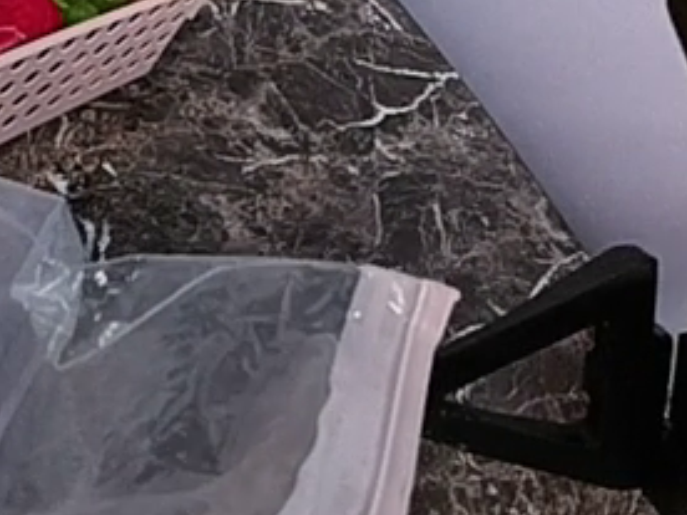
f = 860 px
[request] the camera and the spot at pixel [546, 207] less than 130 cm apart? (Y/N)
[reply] Y.
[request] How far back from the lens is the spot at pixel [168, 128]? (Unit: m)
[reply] 0.461 m.
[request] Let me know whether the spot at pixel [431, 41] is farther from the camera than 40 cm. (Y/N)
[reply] Y.
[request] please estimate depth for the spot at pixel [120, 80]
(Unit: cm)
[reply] 44.6 cm.
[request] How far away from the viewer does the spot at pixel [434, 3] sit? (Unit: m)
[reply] 0.763 m.
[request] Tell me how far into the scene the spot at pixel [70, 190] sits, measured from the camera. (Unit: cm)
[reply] 39.8 cm.
